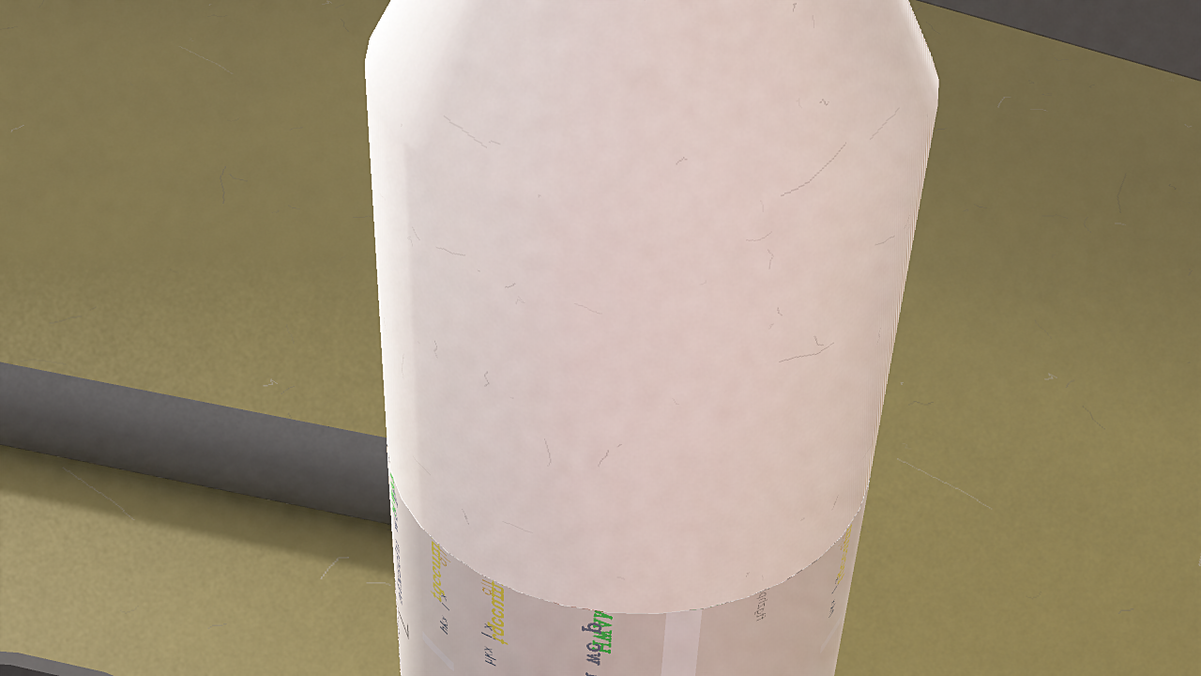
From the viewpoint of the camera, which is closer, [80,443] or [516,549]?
[516,549]

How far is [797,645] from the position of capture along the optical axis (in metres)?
0.303

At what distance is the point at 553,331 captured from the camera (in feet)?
0.808

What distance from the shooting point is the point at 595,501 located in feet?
0.869

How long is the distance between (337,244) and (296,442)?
0.444ft

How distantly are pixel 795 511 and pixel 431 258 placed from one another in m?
0.073

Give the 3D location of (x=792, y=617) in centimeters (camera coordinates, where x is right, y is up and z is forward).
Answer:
(3.3, -4.8, 29.6)

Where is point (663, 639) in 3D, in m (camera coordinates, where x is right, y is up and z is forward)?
(0.010, -0.050, 0.284)

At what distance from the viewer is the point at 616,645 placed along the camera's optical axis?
285mm

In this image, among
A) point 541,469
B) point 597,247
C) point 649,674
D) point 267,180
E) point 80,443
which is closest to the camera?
point 597,247

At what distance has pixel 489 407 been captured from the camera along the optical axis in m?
0.261

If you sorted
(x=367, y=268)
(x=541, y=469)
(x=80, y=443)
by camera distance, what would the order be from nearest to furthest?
(x=541, y=469), (x=80, y=443), (x=367, y=268)

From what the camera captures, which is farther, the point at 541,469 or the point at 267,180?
the point at 267,180

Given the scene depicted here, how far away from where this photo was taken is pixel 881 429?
0.554 m

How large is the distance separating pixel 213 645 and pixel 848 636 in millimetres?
177

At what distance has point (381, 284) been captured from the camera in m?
0.277

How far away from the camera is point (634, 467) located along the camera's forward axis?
260 mm

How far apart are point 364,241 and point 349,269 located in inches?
0.69

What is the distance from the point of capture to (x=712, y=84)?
0.228 m

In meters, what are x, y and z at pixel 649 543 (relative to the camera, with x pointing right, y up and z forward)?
(0.008, -0.032, 0.270)

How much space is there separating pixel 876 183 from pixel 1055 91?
0.511 meters

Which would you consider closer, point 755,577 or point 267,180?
point 755,577

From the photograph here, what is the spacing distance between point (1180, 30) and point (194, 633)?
0.320 metres
